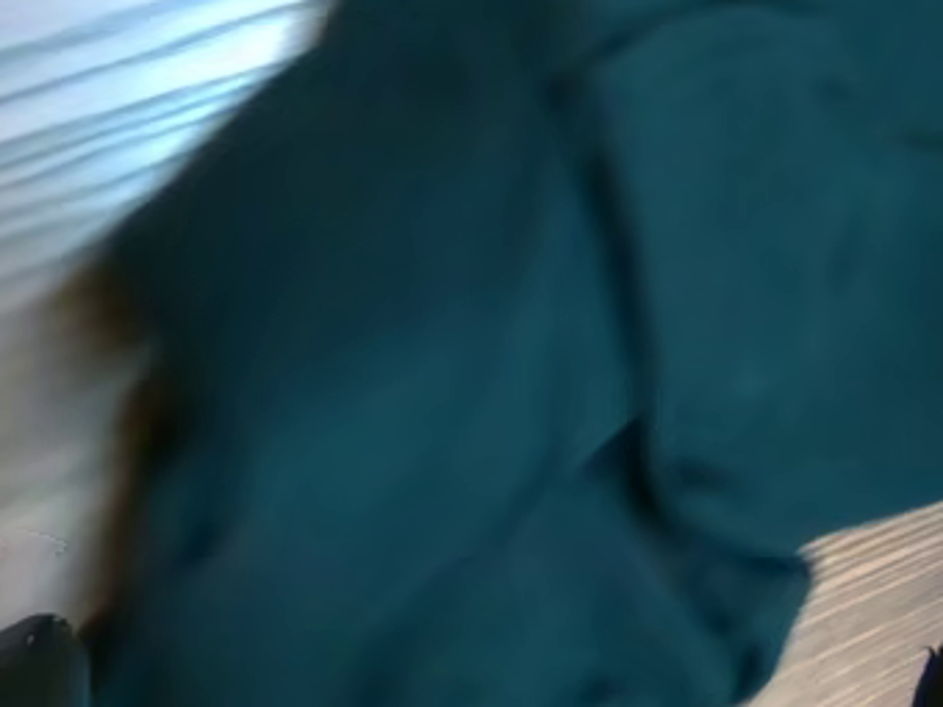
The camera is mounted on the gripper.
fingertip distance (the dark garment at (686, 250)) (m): 0.186
